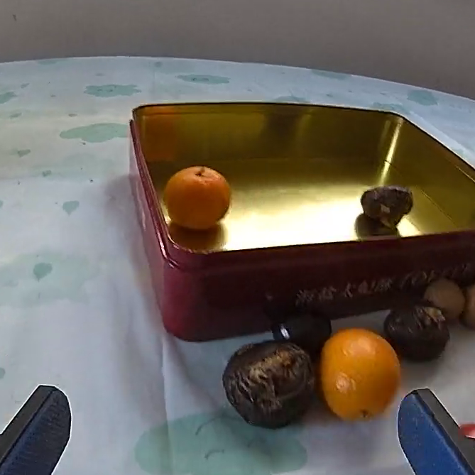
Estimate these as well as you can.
[request] Drawing a vertical line through the dark fruit near <268, 378>, how many of the tangerine near <358, 369> and the dark fruit near <268, 378> lie strictly to its right in the picture: none or one?
[reply] one
[request] If a strip of tape covers one side edge of the picture far enough to hide the tangerine near <358, 369> but not the dark fruit near <268, 378>, which edge is it on: left or right?
[reply] right
